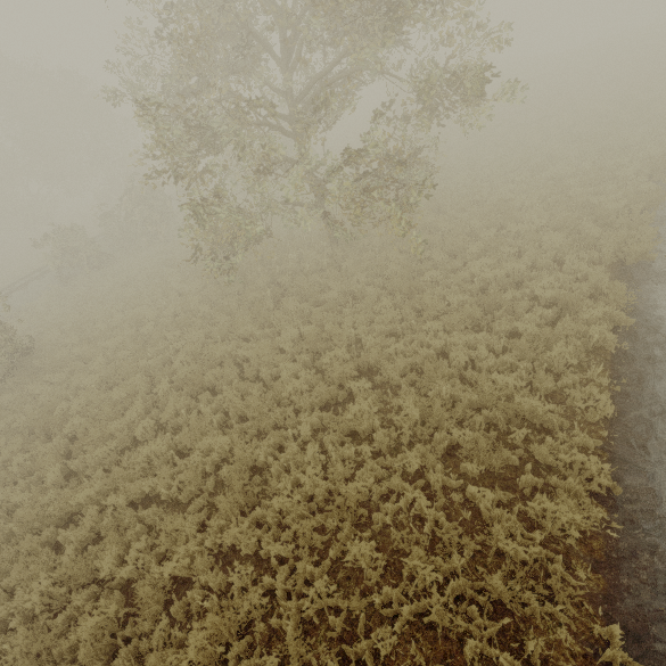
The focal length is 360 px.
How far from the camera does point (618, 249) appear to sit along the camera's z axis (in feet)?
33.5

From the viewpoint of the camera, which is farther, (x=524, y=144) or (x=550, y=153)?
(x=524, y=144)

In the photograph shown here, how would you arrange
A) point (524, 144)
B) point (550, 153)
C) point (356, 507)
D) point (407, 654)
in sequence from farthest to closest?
point (524, 144) > point (550, 153) > point (356, 507) > point (407, 654)

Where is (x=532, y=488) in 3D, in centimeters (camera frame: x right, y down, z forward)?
(322, 252, 611)

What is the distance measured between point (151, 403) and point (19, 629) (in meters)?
5.22

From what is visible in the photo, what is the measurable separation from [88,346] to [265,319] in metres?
6.96

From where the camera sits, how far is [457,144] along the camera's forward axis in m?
22.1

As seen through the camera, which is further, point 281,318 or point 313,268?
point 313,268

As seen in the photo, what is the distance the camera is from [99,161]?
31.3 meters

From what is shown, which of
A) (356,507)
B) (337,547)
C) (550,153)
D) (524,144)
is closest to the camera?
(337,547)

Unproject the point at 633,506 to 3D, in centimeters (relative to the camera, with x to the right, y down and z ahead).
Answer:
(444, 255, 563)

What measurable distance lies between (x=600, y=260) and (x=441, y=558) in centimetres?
924

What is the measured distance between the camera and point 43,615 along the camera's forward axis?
602 centimetres

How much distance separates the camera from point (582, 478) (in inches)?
231

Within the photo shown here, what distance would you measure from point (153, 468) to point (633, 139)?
2089 centimetres

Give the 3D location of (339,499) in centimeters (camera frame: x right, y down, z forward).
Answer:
(10, 271, 606)

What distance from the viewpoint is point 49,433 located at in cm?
1039

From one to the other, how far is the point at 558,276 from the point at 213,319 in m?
10.9

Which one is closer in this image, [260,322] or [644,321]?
[644,321]

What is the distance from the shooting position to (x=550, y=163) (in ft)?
51.8

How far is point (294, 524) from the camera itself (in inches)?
236

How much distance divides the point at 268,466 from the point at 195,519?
64.6 inches

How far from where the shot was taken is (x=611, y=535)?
17.7 ft
